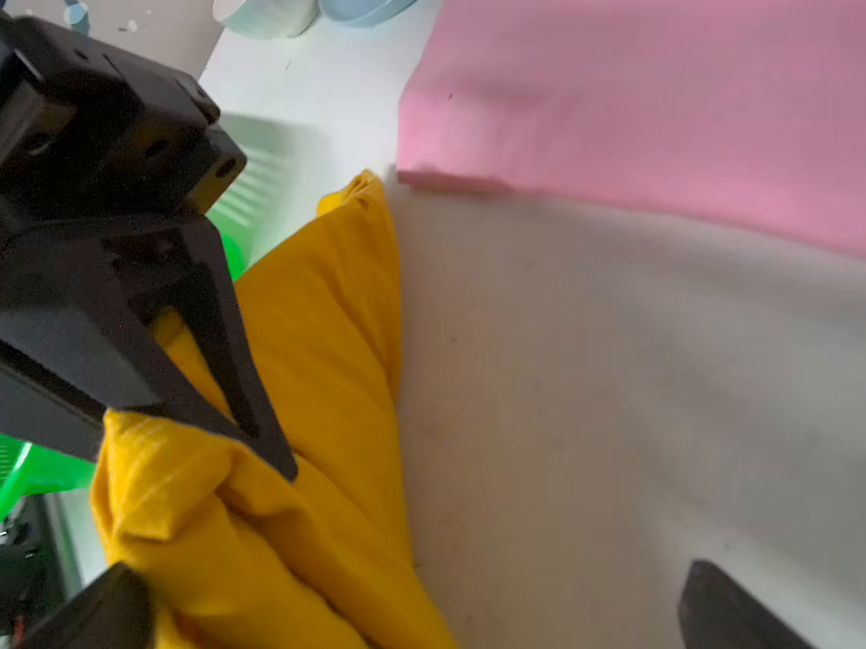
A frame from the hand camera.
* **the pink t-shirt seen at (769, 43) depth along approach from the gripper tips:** 0.15m.
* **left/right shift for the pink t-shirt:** Right: 0.13m.
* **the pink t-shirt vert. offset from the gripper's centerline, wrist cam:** Up: 0.08m.
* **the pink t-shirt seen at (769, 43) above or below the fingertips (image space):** Above.
